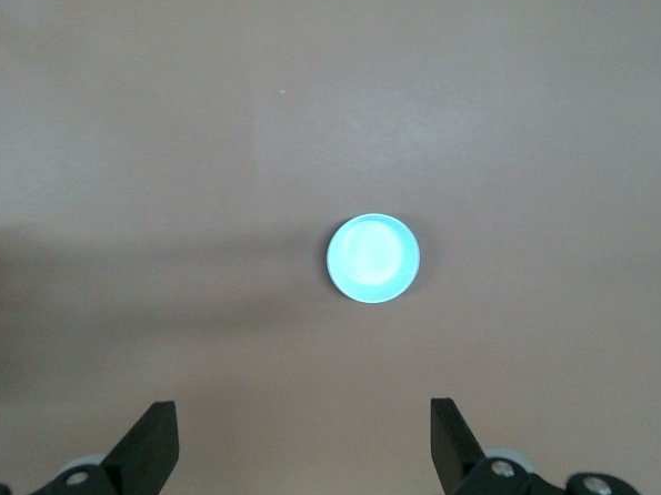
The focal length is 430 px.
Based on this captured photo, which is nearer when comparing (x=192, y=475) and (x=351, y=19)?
(x=351, y=19)

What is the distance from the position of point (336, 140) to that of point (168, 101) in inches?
9.13

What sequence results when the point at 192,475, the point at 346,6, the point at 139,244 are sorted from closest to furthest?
the point at 346,6, the point at 139,244, the point at 192,475

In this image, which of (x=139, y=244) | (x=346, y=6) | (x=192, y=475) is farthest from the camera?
(x=192, y=475)

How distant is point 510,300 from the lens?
624 millimetres

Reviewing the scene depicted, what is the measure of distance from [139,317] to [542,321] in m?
0.592

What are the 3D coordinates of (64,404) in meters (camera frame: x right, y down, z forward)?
(-0.401, 0.237, 0.643)

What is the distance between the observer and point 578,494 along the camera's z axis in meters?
0.093

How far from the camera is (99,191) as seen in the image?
1.957 ft

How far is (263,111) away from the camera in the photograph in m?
0.581

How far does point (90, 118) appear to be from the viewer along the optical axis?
58.2 cm

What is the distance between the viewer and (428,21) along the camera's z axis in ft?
1.846

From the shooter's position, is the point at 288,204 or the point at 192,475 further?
the point at 192,475

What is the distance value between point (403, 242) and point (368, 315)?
0.122 m

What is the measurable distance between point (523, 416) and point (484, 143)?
41.8cm

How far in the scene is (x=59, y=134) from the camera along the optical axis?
58.4 centimetres

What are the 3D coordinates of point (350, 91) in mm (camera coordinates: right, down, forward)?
(27, -209, 576)

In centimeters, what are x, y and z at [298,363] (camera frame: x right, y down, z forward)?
(-4.8, 17.3, 63.8)

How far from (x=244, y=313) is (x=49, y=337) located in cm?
29.1

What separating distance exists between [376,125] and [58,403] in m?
0.622

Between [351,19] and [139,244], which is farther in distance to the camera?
[139,244]

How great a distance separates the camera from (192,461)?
66.1 cm

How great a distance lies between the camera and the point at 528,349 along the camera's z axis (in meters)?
0.637
